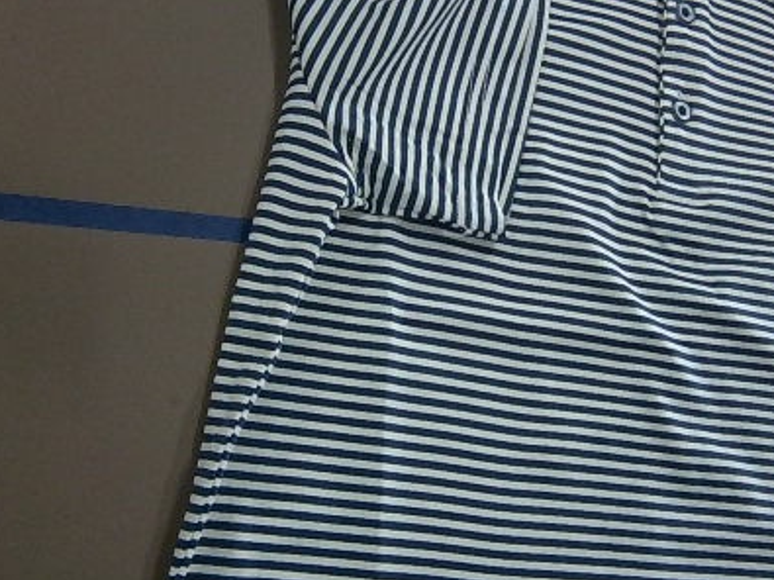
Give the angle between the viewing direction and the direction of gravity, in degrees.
20 degrees

